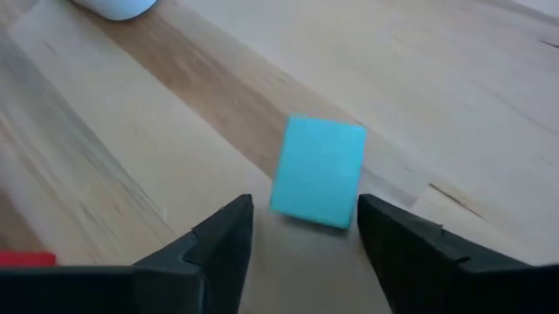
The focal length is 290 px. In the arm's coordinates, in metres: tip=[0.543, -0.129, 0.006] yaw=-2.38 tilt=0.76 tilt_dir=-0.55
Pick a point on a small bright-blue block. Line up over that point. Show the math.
Small bright-blue block: at (320, 160)
Spot straight below the gripper: (310, 206)
Gap right in the picture ≈ 0.007 m
Gap up in the picture ≈ 0.013 m
Picture right, in the arm's axes = (cos(yaw), sin(yaw)) = (cos(-2.38), sin(-2.38)) = (-0.724, -0.690)
Picture up, in the arm's axes = (-sin(yaw), cos(yaw)) = (0.690, -0.724)
Move = gap right · picture right + gap up · picture up = 0.007 · (-0.724, -0.690) + 0.013 · (0.690, -0.724) = (0.004, -0.014) m
Goal = tip + move = (0.543, -0.129) + (0.004, -0.014) = (0.547, -0.143) m
Length of the move = √(0.004² + (-0.014)²) = 0.015 m
Lined up before moving (within 0.02 m)? 0.015 < 0.02, so yes
